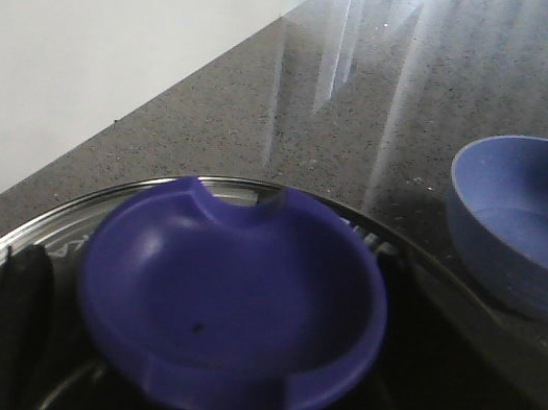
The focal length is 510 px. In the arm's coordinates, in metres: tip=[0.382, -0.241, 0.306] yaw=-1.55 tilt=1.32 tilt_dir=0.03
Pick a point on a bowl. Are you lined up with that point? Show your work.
Bowl: at (220, 305)
Spot straight below the gripper: (213, 285)
Offset right in the picture ~ 0.002 m
Offset up in the picture ~ -0.012 m
Picture right, in the arm's axes = (cos(yaw), sin(yaw)) = (cos(-1.55), sin(-1.55)) = (0.021, -1.000)
Picture up, in the arm's axes = (-sin(yaw), cos(yaw)) = (1.000, 0.021)
Move = offset right * picture right + offset up * picture up = 0.002 * (0.021, -1.000) + (-0.012) * (1.000, 0.021) = (-0.012, -0.002) m
Target = tip + move = (0.382, -0.241) + (-0.012, -0.002) = (0.370, -0.243) m
Length of the move = sqrt((-0.012)**2 + (-0.002)**2) = 0.012 m
Lined up (within 0.02 m)? 0.012 < 0.02, so yes
